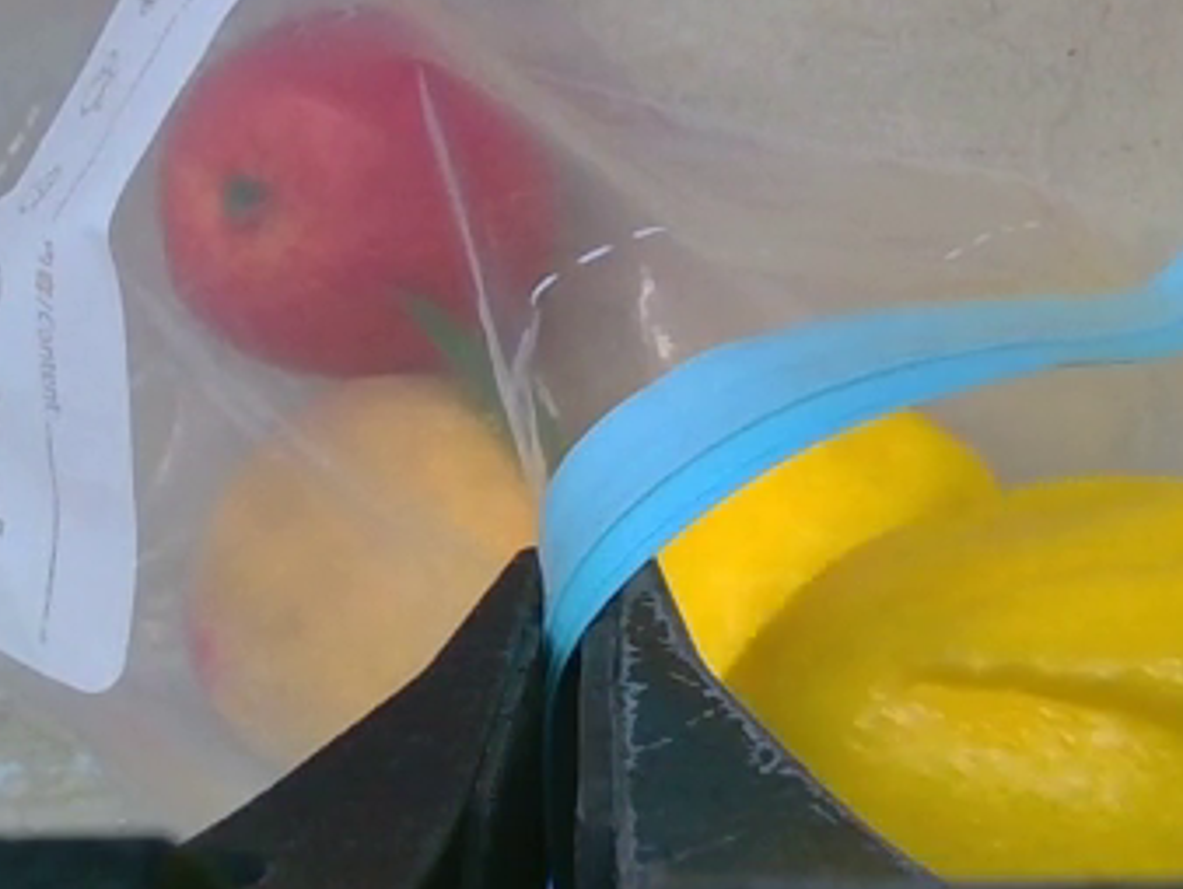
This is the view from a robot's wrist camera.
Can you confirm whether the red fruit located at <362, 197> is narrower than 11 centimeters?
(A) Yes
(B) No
A
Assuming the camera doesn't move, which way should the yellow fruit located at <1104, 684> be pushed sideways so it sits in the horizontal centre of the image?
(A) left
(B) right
A
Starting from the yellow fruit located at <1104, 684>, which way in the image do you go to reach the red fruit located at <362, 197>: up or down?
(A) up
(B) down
A
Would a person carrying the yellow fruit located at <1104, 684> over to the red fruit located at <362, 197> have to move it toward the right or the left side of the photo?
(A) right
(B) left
B
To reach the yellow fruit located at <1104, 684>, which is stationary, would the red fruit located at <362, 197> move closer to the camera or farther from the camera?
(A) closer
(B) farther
A
